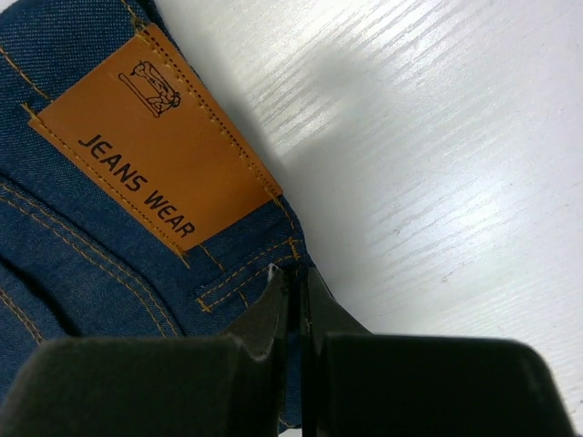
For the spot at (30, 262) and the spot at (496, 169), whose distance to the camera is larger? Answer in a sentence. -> From the camera's viewpoint, the farther of the spot at (30, 262) and the spot at (496, 169) is the spot at (30, 262).
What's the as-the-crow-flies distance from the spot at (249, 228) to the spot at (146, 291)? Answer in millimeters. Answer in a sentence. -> Between the spot at (249, 228) and the spot at (146, 291), the distance is 54 mm.
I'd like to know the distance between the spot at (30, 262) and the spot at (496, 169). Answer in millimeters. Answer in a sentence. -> The direct distance between the spot at (30, 262) and the spot at (496, 169) works out to 191 mm.
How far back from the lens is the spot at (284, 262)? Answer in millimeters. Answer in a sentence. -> The depth of the spot at (284, 262) is 149 mm.
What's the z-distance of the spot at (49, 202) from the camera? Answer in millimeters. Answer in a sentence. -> In this image, the depth of the spot at (49, 202) is roughly 143 mm.
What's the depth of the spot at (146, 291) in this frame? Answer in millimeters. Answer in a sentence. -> The distance from the camera to the spot at (146, 291) comes out to 155 mm.
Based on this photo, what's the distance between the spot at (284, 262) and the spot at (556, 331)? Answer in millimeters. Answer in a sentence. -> The segment joining the spot at (284, 262) and the spot at (556, 331) has a length of 117 mm.
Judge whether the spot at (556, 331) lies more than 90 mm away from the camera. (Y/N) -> Y
